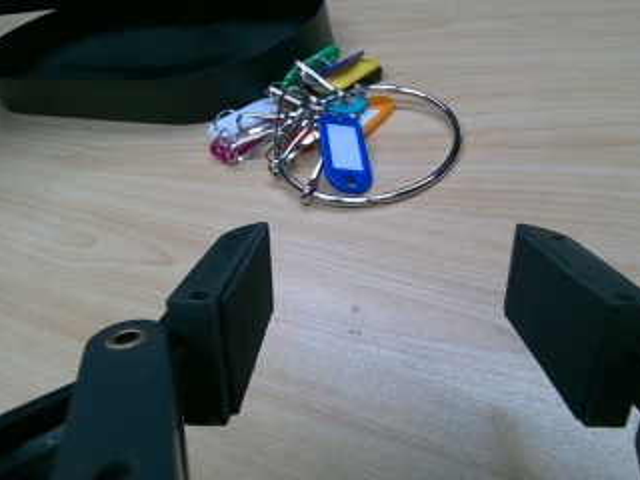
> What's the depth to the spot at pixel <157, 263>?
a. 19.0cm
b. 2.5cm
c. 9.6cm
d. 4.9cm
a. 19.0cm
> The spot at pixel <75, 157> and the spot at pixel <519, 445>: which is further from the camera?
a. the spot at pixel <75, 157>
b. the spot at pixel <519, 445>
a. the spot at pixel <75, 157>
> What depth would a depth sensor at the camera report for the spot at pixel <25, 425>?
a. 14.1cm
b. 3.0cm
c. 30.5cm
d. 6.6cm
d. 6.6cm
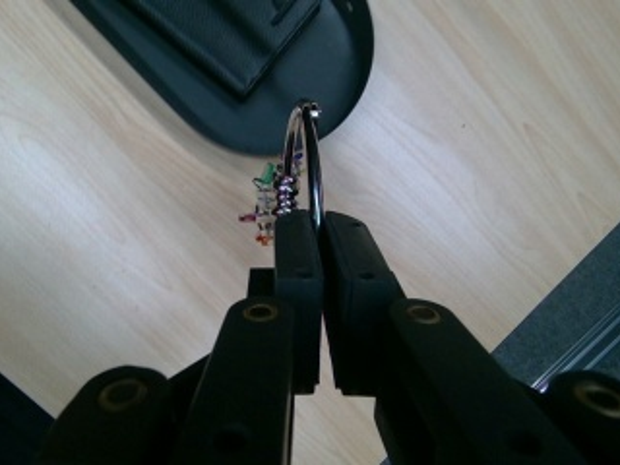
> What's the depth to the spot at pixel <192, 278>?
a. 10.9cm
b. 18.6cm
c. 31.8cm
c. 31.8cm
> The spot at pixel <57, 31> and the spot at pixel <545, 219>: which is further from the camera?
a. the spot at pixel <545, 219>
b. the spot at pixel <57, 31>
a. the spot at pixel <545, 219>
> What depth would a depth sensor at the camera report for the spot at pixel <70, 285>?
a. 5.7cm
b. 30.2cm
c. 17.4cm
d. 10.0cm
b. 30.2cm
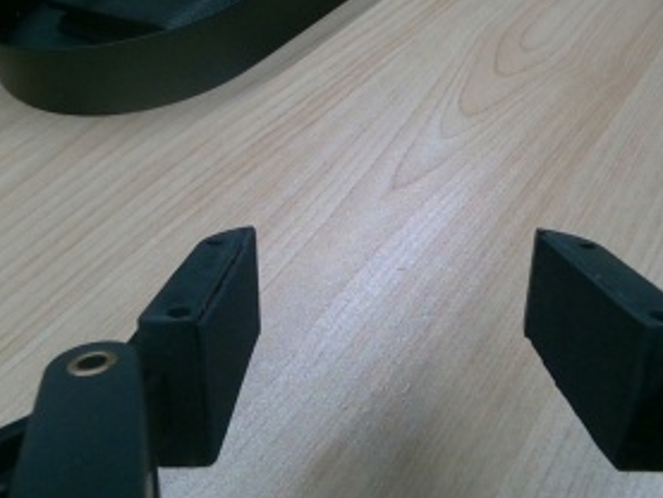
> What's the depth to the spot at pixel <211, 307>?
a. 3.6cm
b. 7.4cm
b. 7.4cm
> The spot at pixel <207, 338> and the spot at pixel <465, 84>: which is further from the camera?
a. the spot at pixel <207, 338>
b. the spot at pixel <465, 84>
b. the spot at pixel <465, 84>
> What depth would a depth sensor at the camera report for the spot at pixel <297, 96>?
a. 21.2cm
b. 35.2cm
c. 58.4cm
a. 21.2cm
